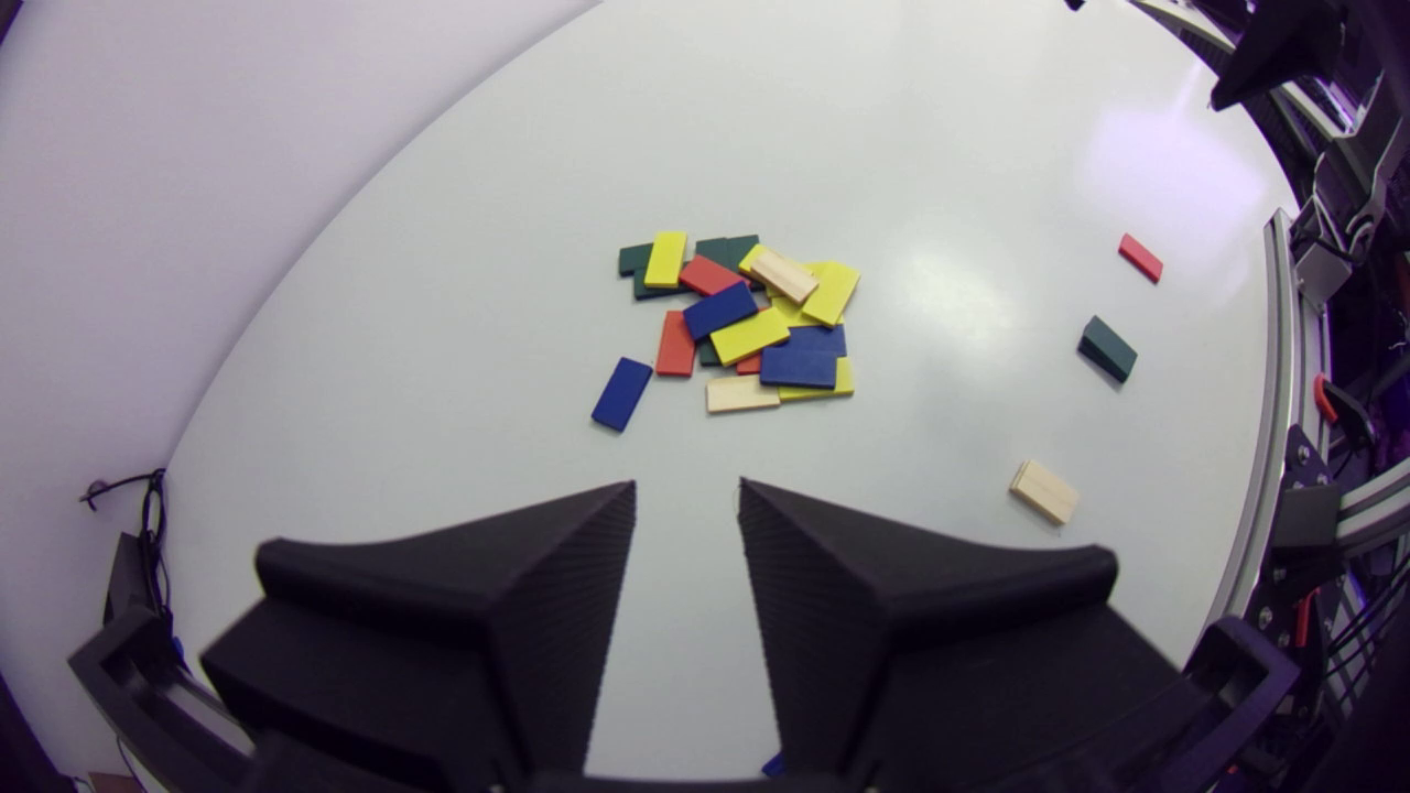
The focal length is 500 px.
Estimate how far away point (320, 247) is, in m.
0.465
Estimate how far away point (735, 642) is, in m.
0.224
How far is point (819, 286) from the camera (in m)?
0.289
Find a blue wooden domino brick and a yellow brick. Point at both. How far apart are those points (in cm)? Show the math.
Blue wooden domino brick: at (629, 381), depth ≈ 29.6 cm
Yellow brick: at (668, 249), depth ≈ 32.4 cm
Offset across the image ≈ 8.8 cm
Depth offset = 32.4 − 29.6 = 2.8 cm
Straight-line distance = √(offset across the image² + depth offset²) = √(8.8² + 2.8²) = 9.2 cm
